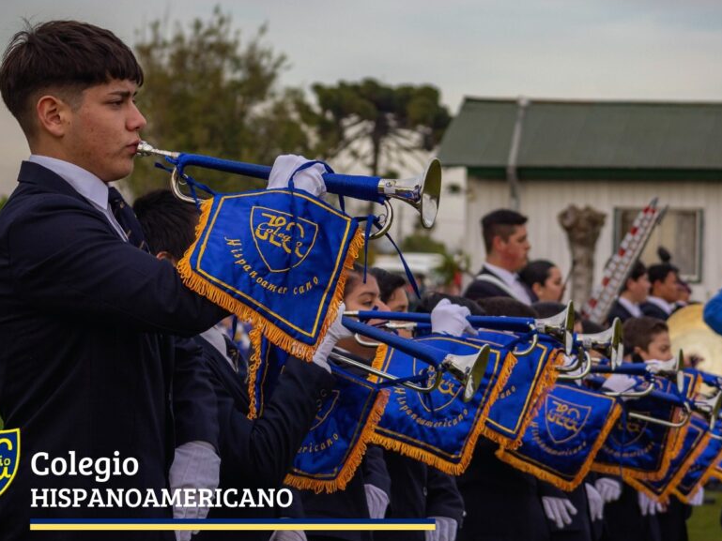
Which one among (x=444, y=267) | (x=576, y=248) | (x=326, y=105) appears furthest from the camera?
(x=326, y=105)

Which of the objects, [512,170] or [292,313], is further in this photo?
[512,170]

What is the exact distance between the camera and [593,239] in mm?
18682

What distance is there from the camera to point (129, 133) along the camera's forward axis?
3109mm

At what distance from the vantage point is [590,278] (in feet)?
63.0

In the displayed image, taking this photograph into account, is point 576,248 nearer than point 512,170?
Yes

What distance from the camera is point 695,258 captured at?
954 inches

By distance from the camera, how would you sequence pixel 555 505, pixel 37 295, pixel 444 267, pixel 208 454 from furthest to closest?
pixel 444 267 → pixel 555 505 → pixel 208 454 → pixel 37 295

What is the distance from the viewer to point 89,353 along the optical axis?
116 inches

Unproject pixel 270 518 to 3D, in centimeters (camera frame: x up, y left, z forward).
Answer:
(-66, 24, 389)

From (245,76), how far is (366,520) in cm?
2249

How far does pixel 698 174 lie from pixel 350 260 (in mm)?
21913

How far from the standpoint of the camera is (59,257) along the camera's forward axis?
9.53ft

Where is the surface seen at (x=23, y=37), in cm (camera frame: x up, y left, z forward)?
(49, 71, 312)

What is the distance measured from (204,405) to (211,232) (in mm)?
692

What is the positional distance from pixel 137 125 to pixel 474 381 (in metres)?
1.24

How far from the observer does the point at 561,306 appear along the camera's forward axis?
6.83 metres

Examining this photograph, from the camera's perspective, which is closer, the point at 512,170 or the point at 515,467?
the point at 515,467

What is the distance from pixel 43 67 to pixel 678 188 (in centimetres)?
2213

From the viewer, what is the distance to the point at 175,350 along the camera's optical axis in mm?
3576

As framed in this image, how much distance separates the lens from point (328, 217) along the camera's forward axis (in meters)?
3.03

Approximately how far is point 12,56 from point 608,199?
21852mm

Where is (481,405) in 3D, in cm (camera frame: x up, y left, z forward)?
(-46, -41, 500)
